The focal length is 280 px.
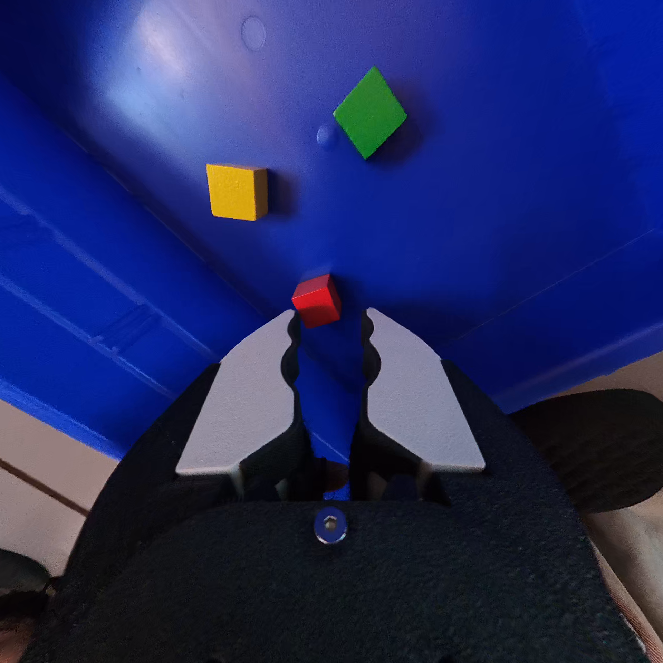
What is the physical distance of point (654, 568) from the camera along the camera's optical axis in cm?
22.5

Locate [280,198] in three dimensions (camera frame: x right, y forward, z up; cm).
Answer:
(-2.6, 14.0, 6.7)

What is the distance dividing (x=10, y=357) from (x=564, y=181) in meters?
0.218

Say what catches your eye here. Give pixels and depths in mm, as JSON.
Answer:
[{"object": "green cube", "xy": [369, 112], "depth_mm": 102}, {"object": "yellow cube", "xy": [237, 192], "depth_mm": 120}, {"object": "blue bin", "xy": [538, 214], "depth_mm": 134}, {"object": "red cube", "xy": [316, 300], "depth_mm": 144}]

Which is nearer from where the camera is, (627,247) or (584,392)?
(627,247)

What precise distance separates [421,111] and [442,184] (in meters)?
0.031

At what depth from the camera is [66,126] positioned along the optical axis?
13.1 cm

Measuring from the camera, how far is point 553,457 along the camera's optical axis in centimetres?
20.2

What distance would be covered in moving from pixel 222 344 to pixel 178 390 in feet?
0.112

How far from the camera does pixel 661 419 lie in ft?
0.591

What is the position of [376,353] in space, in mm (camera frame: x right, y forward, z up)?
(16, 98, -8)

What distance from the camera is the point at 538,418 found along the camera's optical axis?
0.191 meters

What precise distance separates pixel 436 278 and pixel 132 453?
0.150 m

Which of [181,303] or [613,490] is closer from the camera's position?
[181,303]

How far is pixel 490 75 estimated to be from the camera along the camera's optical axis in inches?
4.34

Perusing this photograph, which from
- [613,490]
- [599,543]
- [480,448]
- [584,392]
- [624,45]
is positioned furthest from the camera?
[599,543]

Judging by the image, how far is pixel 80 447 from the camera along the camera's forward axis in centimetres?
27.0

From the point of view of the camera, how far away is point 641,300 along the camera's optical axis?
118 millimetres
